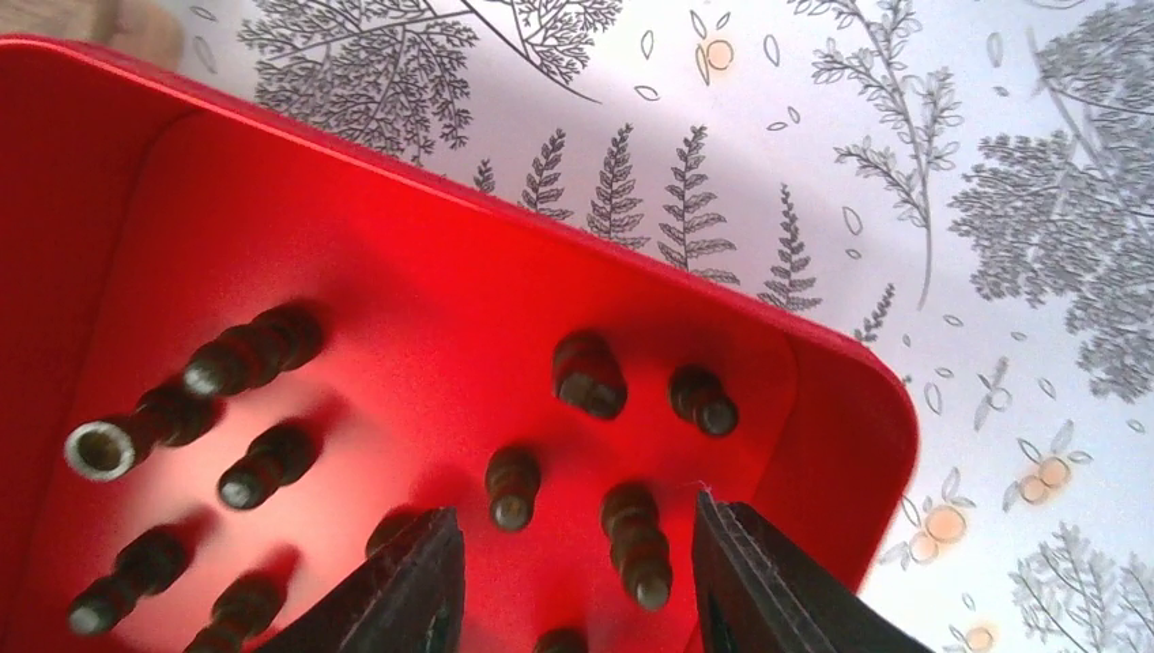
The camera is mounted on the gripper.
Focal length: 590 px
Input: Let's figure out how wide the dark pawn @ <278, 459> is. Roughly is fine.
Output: ~12 millimeters
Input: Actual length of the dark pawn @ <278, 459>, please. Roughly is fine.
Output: ~27 millimeters
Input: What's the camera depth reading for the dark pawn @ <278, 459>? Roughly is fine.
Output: ~144 millimeters
